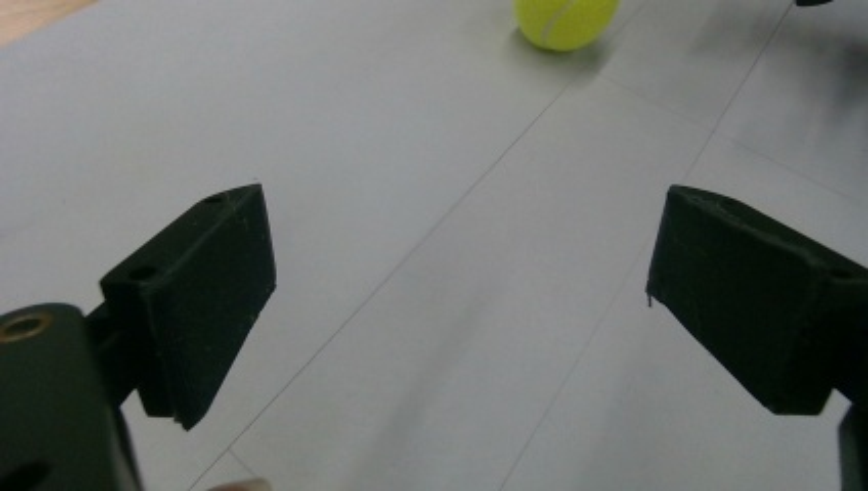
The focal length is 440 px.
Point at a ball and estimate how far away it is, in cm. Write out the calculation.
Pixel: (566, 21)
Endpoints: (518, 25), (606, 25)
Size in pixels = 606 - 518 = 88 px
Physical size ≈ 5.5 cm
Depth = focal length · physical size / size in pixels = 440 · 5.5 / 88 = 27.5 cm
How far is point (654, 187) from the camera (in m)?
0.25
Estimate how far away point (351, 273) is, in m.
0.21
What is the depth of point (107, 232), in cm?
21.1
